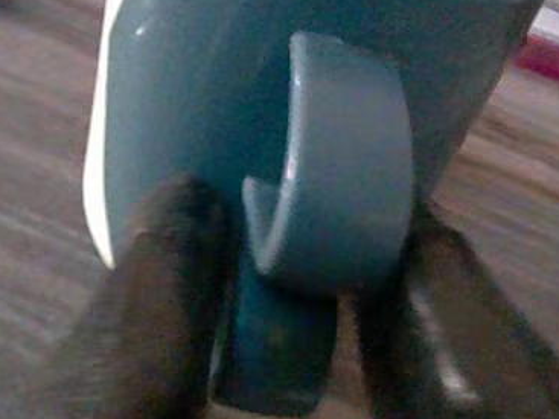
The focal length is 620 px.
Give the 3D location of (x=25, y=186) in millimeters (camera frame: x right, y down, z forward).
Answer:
(-72, -7, 166)

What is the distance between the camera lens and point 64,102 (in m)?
0.203

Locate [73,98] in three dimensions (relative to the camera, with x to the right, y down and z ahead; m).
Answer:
(-0.073, -0.039, 0.207)

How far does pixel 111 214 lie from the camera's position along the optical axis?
124 millimetres

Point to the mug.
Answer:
[270,87]

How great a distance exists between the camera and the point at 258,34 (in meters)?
0.085

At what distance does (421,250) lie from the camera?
2.94 inches

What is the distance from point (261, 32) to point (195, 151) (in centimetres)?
2.3

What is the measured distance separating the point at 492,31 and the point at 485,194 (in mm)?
153

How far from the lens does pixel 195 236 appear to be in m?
0.079

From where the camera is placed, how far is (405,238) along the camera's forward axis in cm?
7.1

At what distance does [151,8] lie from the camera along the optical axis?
0.093 meters

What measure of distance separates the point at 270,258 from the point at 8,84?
0.550 ft

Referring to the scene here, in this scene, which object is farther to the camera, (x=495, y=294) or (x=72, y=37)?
(x=72, y=37)

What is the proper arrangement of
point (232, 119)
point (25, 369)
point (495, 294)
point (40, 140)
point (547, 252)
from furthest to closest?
point (547, 252) → point (40, 140) → point (25, 369) → point (232, 119) → point (495, 294)

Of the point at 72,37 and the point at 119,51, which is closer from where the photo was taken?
the point at 119,51

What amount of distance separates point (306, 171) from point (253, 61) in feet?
0.089

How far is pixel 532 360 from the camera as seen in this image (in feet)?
0.210
